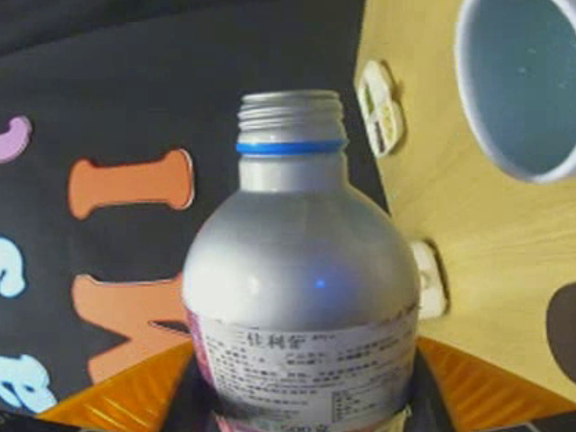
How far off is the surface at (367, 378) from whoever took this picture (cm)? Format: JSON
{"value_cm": 10.6}

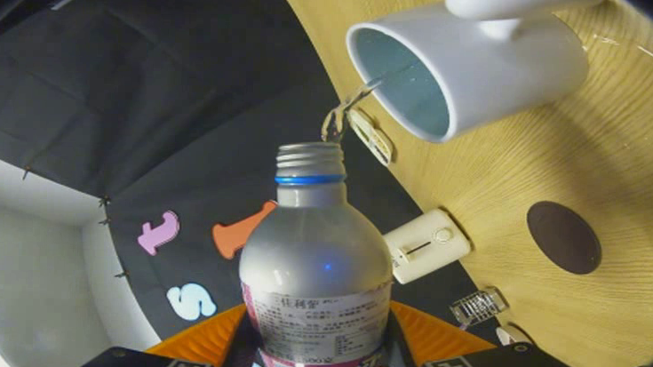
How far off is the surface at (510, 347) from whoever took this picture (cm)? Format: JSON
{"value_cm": 6.8}

